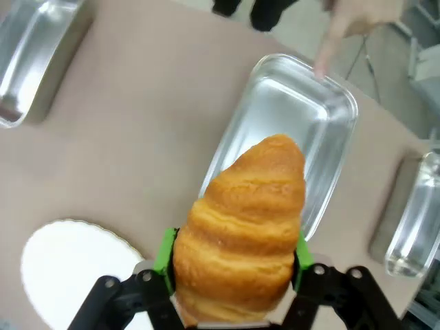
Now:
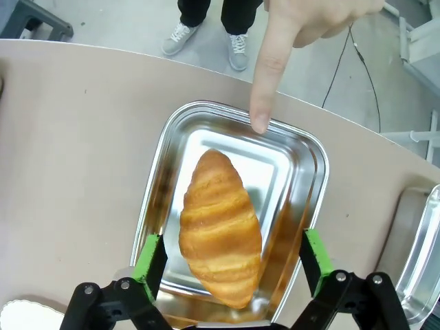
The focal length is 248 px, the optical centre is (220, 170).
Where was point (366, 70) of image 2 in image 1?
[375, 81]
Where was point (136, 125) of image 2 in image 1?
[218, 68]
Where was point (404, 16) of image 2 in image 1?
[416, 36]
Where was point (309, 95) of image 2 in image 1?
hidden
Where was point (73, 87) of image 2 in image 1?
[167, 32]
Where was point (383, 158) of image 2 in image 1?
[390, 129]
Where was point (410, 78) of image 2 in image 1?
[415, 95]
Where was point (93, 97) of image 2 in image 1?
[184, 42]
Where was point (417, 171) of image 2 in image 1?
[415, 146]
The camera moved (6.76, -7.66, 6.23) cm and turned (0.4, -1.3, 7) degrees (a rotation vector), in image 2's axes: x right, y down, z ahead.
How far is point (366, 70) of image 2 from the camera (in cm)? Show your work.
Match in image 1: (375, 81)
Lens distortion: too large to triangulate
Depth ≈ 116.6 cm
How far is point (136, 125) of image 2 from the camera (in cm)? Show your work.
Match in image 1: (218, 68)
Lens distortion: too large to triangulate
Depth ≈ 21.8 cm
